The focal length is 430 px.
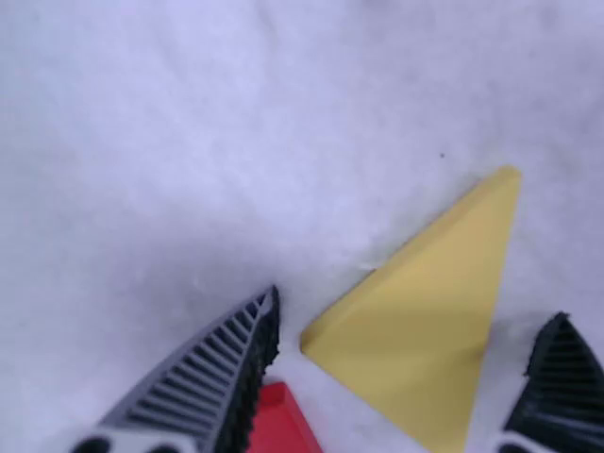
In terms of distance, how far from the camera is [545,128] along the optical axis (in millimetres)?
93

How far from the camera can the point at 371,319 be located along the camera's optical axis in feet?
0.38

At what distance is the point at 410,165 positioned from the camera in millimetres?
98

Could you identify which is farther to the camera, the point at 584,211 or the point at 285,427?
the point at 285,427

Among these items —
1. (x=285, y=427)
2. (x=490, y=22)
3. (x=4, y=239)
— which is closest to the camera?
(x=490, y=22)

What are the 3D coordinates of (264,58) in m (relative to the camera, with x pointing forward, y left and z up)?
(0.086, 0.008, 0.034)

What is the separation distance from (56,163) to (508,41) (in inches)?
3.95

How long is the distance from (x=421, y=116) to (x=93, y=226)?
0.08 meters

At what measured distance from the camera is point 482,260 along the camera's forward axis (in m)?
0.11

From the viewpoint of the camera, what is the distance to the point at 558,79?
8.7 cm

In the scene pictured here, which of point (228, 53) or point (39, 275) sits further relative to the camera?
point (39, 275)

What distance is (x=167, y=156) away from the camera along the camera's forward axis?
98 mm

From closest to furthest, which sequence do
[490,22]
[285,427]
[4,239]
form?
[490,22] < [4,239] < [285,427]

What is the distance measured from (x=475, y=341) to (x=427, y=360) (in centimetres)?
1.4

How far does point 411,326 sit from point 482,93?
0.204 feet

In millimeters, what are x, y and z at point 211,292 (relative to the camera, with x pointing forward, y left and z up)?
(115, 24, -17)

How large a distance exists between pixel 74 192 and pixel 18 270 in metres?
0.03

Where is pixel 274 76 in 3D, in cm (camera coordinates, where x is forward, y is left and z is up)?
(8.8, 0.6, 3.1)

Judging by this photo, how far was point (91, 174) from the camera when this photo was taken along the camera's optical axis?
10.0cm

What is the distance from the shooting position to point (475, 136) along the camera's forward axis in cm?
9.4

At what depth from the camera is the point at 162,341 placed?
0.403 feet

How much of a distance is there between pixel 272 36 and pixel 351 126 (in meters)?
0.03
